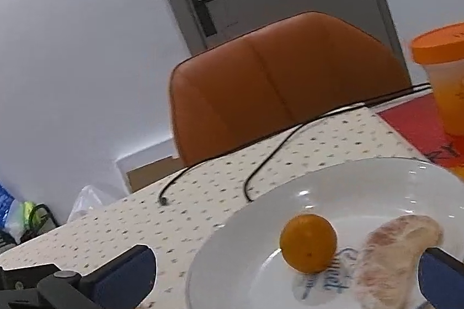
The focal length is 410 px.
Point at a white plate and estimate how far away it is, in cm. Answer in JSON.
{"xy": [246, 298], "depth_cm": 28.5}
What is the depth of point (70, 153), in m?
1.77
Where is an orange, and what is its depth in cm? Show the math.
Pixel: (308, 238)
Endpoints: (280, 244), (336, 244)
Span in the image = 336 − 280 = 56 px
Physical span ≈ 4.0 cm
Distance from the camera = focal length × physical span ÷ span in the image = 410 × 4.0 ÷ 56 = 29.3 cm
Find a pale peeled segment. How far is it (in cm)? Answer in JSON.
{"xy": [394, 248], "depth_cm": 25.8}
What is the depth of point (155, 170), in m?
1.79
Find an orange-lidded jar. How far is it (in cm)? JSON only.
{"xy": [458, 56], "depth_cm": 36.8}
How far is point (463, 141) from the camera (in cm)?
40.6
